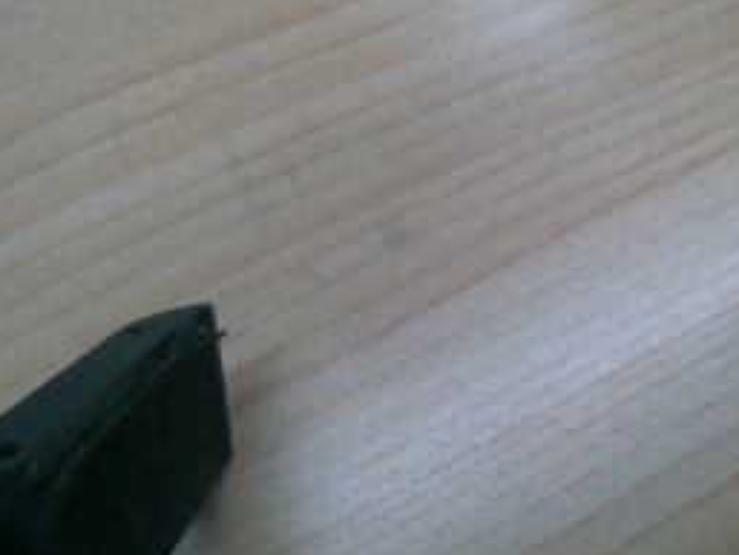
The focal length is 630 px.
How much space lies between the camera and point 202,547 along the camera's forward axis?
0.312 ft

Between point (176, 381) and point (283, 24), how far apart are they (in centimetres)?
9.5

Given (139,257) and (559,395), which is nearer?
(559,395)

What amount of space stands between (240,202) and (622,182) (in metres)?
0.07

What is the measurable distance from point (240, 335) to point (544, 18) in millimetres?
93

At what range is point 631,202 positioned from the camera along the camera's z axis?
110 mm

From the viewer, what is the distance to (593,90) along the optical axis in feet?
0.41

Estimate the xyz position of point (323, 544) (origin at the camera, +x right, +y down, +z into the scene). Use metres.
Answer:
(-0.007, 0.039, 0.092)

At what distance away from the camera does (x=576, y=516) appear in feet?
0.29

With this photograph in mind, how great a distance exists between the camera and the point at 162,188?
127 millimetres

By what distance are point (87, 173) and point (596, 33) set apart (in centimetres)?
10.8

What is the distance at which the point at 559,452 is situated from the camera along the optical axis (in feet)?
0.30

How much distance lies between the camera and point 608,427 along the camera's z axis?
0.09 m

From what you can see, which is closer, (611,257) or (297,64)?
(611,257)

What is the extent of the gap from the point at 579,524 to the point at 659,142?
74 mm

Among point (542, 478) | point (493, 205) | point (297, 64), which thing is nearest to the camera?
point (542, 478)

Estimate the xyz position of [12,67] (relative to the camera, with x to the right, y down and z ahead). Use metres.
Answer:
(-0.076, -0.045, 0.147)

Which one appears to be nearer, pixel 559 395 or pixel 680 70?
pixel 559 395

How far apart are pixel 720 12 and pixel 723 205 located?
5.2 cm

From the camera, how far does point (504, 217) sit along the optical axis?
113 mm

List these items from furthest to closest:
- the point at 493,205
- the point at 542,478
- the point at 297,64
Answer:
the point at 297,64 → the point at 493,205 → the point at 542,478

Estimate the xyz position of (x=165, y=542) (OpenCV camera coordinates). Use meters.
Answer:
(-0.023, 0.031, 0.076)

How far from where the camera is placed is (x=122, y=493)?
68 millimetres
